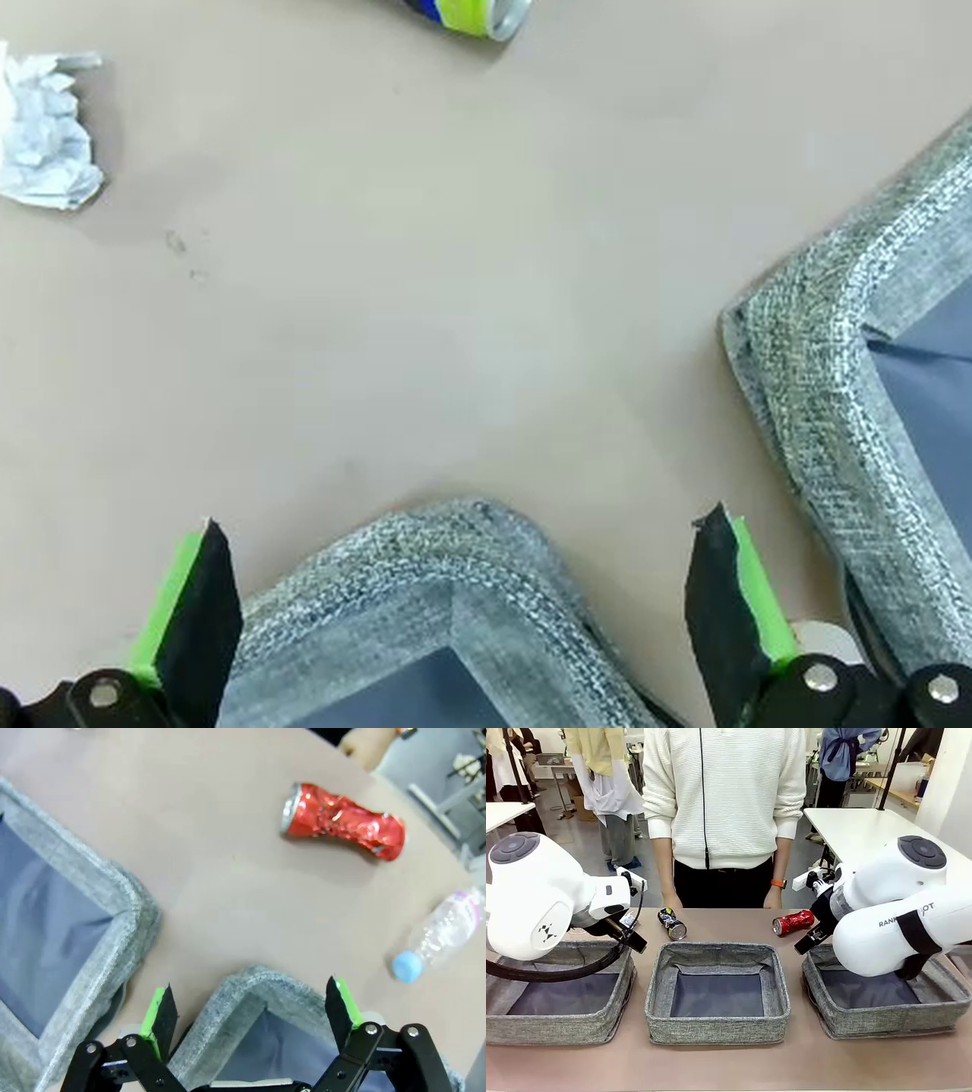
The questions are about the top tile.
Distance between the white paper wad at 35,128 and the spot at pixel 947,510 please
30.7 cm
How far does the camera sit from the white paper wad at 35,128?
22.7 cm
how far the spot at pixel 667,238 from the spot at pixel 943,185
9.9 cm
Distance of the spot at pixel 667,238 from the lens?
24.2 cm
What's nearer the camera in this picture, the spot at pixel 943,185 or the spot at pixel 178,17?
the spot at pixel 943,185
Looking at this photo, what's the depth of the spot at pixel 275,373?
24.9 cm
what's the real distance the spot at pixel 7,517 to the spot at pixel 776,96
29.5 cm
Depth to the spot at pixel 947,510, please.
22.3 cm
